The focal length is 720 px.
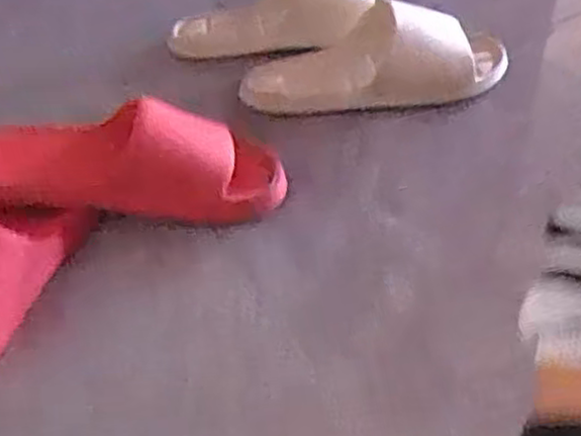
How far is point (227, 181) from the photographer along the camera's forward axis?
607mm

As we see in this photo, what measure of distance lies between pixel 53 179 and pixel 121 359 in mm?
174

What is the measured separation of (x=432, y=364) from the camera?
1.621 feet

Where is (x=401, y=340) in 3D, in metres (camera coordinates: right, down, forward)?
(0.079, 0.087, 0.513)

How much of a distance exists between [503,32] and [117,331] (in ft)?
1.859

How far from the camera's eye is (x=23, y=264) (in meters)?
0.535

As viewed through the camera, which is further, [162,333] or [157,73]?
[157,73]

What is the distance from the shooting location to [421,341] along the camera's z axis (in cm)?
51.0

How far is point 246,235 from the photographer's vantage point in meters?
0.601

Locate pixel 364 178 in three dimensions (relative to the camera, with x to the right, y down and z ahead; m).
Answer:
(0.067, -0.036, 0.657)

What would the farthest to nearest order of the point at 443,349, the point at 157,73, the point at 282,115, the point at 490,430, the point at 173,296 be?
the point at 157,73 > the point at 282,115 > the point at 173,296 > the point at 443,349 > the point at 490,430

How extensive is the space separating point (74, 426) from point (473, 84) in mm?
506

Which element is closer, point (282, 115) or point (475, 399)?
point (475, 399)

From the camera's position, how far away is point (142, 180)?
0.600 meters

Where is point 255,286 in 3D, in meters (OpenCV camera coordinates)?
(-0.028, 0.054, 0.563)

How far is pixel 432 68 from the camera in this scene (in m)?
0.746

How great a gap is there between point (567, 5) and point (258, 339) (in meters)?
0.569

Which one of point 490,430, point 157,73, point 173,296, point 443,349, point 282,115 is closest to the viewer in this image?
point 490,430

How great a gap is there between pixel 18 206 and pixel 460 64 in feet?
1.493

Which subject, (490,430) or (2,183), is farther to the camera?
(2,183)

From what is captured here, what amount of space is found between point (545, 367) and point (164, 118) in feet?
1.372

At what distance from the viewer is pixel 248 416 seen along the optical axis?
0.482 metres

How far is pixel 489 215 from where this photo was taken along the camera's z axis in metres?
0.592
